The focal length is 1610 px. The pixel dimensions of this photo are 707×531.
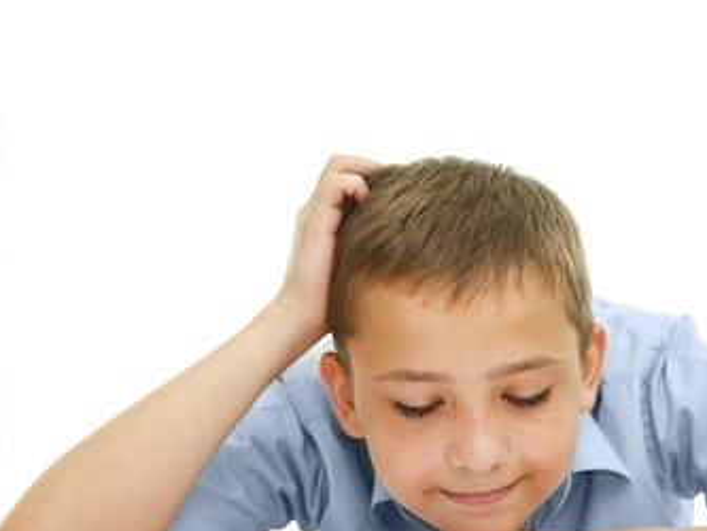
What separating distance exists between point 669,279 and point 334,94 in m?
0.87

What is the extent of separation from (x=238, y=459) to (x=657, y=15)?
7.51ft

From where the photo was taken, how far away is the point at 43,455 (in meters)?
3.81

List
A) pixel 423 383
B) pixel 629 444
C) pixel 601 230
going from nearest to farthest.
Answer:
1. pixel 423 383
2. pixel 629 444
3. pixel 601 230

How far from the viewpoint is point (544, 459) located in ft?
4.34

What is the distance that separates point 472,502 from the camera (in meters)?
1.34

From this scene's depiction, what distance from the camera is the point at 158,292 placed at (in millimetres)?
3747

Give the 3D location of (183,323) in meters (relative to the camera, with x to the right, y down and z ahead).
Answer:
(-0.39, 0.13, 3.72)

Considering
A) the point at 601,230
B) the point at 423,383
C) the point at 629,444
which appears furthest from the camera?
the point at 601,230

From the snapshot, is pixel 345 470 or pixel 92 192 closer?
pixel 345 470

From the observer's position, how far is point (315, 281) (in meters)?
1.44

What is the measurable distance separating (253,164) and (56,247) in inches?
20.1

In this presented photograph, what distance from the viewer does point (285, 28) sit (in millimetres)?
3701

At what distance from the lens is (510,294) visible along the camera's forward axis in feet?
4.35

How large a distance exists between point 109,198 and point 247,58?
455 mm

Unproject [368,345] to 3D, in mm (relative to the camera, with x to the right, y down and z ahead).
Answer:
(13, 67, 1354)

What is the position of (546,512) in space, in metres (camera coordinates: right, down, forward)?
(0.19, 0.24, 1.57)

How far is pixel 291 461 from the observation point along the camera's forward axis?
1.56 m

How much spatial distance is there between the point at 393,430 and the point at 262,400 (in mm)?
297

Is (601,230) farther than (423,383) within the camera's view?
Yes

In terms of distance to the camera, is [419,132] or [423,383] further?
[419,132]

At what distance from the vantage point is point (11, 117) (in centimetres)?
382

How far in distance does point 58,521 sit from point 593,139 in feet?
7.71
